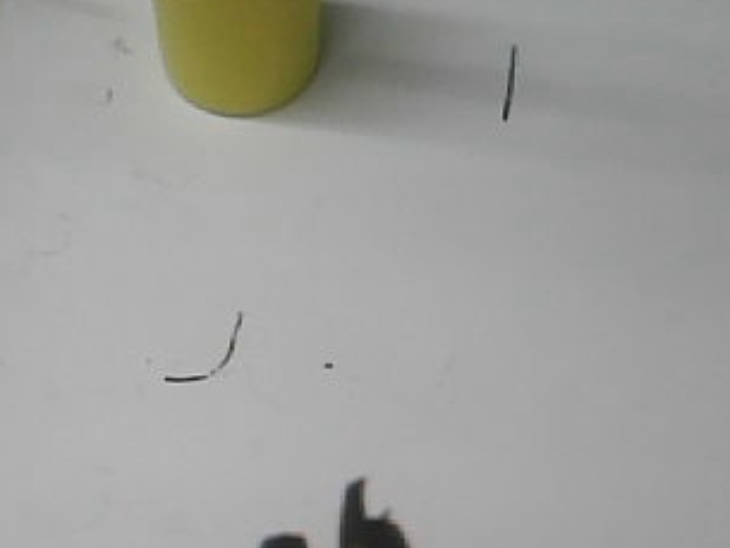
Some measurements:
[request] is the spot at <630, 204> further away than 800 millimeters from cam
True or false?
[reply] False.
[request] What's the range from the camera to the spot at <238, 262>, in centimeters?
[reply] Estimated at 42.9 centimeters.
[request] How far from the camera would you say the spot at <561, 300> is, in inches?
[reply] I'd say 16.9 inches.
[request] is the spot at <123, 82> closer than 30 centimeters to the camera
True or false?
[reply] False.
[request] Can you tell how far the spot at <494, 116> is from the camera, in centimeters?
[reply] Looks like 47.1 centimeters.
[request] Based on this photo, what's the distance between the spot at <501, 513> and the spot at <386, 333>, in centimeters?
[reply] It's about 7.5 centimeters.
